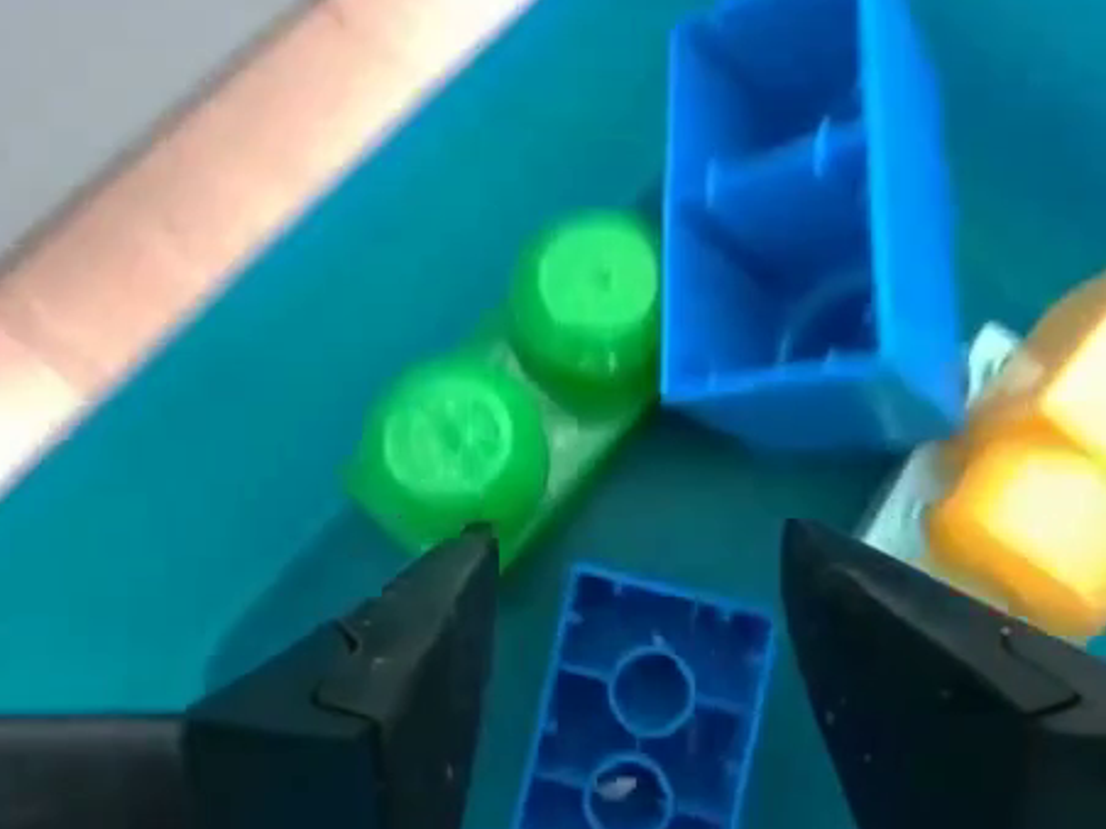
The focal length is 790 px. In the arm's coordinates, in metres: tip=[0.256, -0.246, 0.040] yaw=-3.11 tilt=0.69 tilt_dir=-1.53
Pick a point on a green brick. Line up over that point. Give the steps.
Green brick: at (500, 421)
Where the gripper would land: (629, 564)
Gap right in the image ≈ -0.019 m
Gap up in the image ≈ 0.020 m
Image right, in the arm's axes = (cos(yaw), sin(yaw)) = (cos(-3.11), sin(-3.11)) = (-1.000, -0.032)
Image up, in the arm's axes = (-sin(yaw), cos(yaw)) = (0.032, -1.000)
Move = gap right × image right + gap up × image up = -0.019 × (-1.000, -0.032) + 0.020 × (0.032, -1.000) = (0.020, -0.019) m
Goal = tip + move = (0.256, -0.246) + (0.020, -0.019) = (0.276, -0.265) m
Distance to move = √(0.020² + (-0.019)²) = 0.028 m
Lined up before the move (within 0.02 m)? 0.028 ≥ 0.02, so no
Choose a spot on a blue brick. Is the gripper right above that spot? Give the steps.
Blue brick: at (811, 316)
Where the gripper would land: (629, 564)
Gap right in the image ≈ 0.033 m
Gap up in the image ≈ 0.043 m
Image right, in the arm's axes = (cos(yaw), sin(yaw)) = (cos(-3.11), sin(-3.11)) = (-1.000, -0.032)
Image up, in the arm's axes = (-sin(yaw), cos(yaw)) = (0.032, -1.000)
Move = gap right × image right + gap up × image up = 0.033 × (-1.000, -0.032) + 0.043 × (0.032, -1.000) = (-0.032, -0.044) m
Goal = tip + move = (0.256, -0.246) + (-0.032, -0.044) = (0.224, -0.290) m
Distance to move = √((-0.032)² + (-0.044)²) = 0.054 m
Lined up (within 0.02 m)? 0.054 ≥ 0.02, so no
